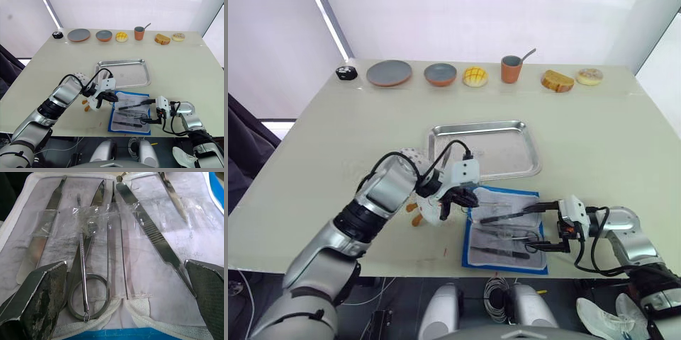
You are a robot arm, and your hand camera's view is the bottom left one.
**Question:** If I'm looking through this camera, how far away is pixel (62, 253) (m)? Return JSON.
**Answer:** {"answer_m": 0.113}

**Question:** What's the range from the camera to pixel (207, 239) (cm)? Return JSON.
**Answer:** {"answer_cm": 11.5}

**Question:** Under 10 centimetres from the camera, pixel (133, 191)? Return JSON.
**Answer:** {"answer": false}

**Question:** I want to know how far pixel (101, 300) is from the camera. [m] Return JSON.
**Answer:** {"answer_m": 0.093}

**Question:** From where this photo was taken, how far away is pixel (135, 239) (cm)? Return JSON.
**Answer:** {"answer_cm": 11.8}

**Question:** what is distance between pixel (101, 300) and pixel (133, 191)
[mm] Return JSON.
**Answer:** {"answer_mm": 104}

